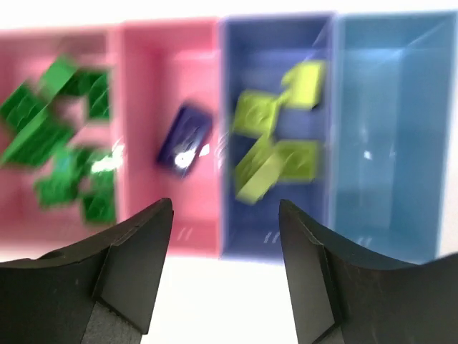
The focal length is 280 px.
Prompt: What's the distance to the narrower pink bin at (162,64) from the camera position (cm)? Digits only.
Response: 25.5

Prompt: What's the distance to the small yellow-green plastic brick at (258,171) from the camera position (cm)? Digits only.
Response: 22.1

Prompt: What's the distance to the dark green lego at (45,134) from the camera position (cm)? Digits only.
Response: 25.5

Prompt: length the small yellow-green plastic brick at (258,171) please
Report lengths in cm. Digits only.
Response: 5.0

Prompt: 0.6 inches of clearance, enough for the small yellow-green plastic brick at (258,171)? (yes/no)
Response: No.

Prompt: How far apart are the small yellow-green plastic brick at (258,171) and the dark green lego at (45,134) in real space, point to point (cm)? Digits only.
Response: 19.9

